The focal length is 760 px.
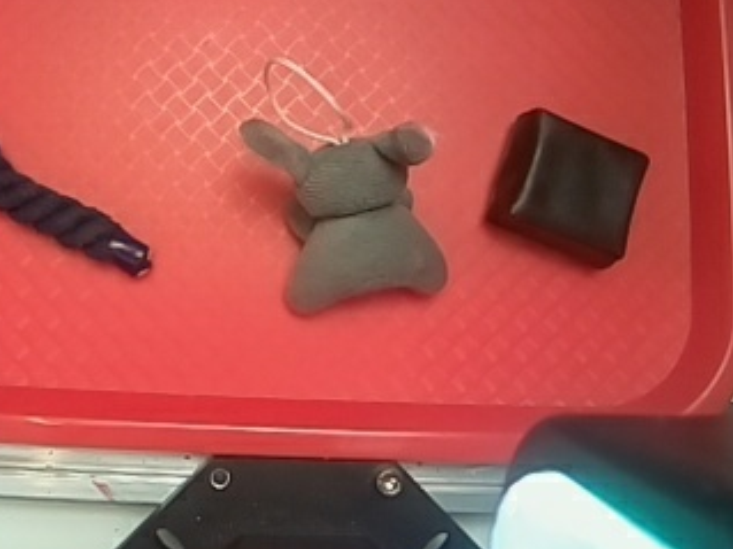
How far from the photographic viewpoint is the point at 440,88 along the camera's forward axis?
0.315 metres

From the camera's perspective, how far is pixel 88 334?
28.2 centimetres

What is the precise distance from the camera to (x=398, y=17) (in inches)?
12.29

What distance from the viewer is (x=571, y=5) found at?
1.078ft

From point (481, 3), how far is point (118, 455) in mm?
235

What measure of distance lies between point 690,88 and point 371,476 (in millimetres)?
206

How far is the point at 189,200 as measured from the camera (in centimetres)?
29.2

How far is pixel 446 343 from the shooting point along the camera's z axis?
0.314 metres

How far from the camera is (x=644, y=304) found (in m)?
0.332

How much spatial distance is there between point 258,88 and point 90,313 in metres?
0.112

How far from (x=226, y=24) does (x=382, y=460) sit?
0.179 m

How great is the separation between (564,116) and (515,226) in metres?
0.054

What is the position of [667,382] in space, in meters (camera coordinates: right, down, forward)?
(0.119, 0.043, 0.331)

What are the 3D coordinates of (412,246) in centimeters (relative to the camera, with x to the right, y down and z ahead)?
(1.7, -1.0, 29.4)

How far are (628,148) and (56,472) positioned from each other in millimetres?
258

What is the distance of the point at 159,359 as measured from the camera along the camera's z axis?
28.8 cm

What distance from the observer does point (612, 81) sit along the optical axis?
33.2cm

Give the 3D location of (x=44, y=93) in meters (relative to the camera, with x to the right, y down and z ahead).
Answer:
(-0.125, -0.072, 0.280)
